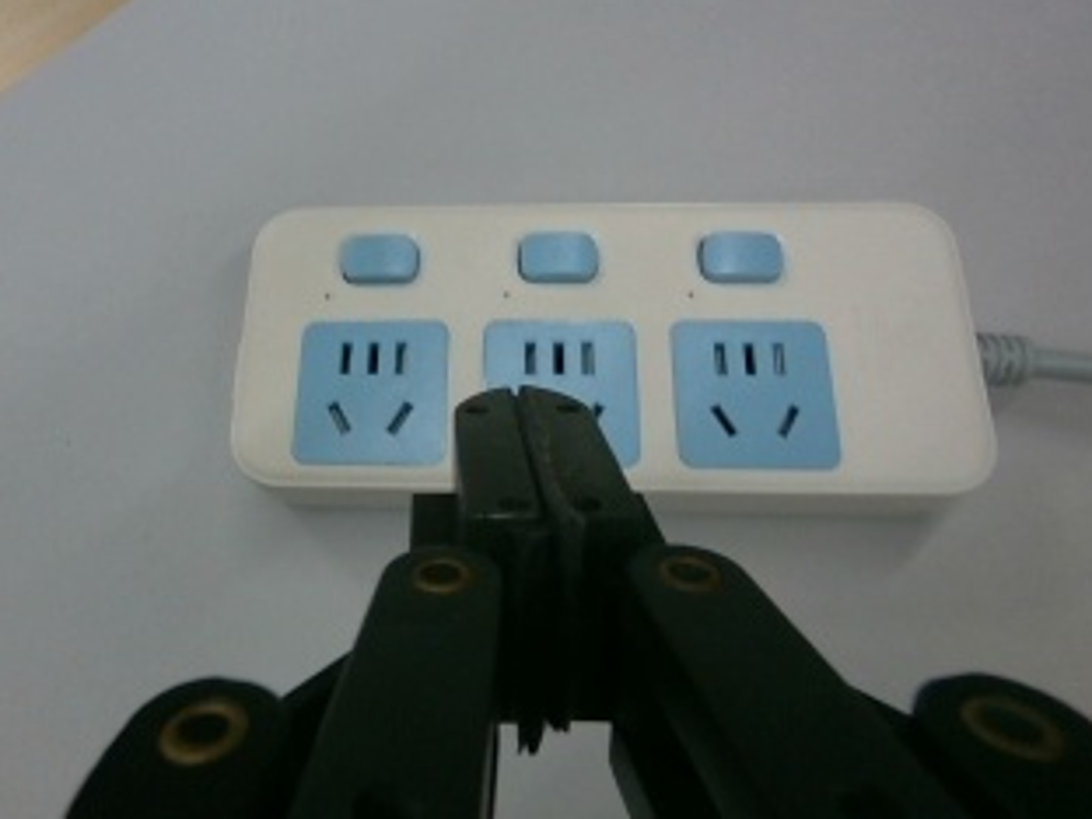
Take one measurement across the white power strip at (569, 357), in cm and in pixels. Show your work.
True size ≈ 16.9 cm
Endpoints: (239, 357), (978, 357)
Size in the image = 978 - 239 = 739 px
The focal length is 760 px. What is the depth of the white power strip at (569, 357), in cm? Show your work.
Distance = focal length * true size / size in the image = 760 * 16.9 / 739 = 17.4 cm
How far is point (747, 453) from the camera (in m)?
0.165
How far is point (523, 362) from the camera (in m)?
0.174
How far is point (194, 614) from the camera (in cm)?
18.9
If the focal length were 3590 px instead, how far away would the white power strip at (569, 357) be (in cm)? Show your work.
Distance = focal length * true size / size in the image = 3590 * 16.9 / 739 = 82.1 cm
